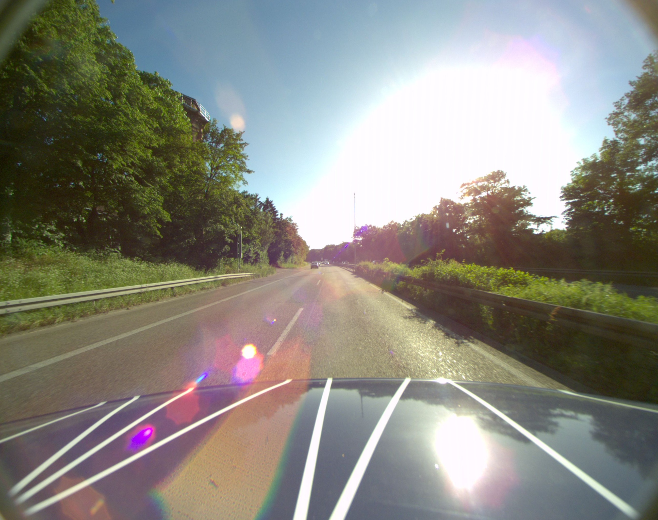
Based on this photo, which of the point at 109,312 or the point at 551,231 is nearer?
the point at 109,312

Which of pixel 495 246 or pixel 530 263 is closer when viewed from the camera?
pixel 530 263

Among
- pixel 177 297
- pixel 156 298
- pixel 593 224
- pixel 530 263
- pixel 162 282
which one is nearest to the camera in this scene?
pixel 156 298

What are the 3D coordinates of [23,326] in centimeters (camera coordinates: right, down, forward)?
(-780, 162, 587)

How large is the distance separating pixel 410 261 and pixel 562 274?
135ft

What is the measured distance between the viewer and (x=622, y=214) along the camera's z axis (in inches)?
634

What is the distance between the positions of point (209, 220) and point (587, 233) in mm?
32789

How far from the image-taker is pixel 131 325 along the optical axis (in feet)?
22.6

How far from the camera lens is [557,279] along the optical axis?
17.5 meters

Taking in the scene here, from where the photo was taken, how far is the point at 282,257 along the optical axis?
183ft

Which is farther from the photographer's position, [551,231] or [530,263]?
[551,231]

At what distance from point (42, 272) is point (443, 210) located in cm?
4679

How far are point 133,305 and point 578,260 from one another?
99.4 feet

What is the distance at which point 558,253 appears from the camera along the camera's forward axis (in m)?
21.3

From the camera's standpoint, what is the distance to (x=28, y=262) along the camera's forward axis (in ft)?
31.8

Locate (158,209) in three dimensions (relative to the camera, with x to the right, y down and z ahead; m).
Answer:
(-10.10, -3.14, 13.59)

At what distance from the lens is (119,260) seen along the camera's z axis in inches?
563

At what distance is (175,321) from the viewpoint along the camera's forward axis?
713 cm

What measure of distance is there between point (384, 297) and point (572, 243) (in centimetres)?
2252

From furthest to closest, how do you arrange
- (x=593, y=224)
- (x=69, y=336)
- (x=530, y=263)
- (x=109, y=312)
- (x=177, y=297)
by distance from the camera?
(x=530, y=263)
(x=593, y=224)
(x=177, y=297)
(x=109, y=312)
(x=69, y=336)

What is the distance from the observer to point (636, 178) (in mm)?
18591

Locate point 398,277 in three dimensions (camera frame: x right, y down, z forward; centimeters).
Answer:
(390, 85, 1321)

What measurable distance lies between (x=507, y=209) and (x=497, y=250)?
5.34 m
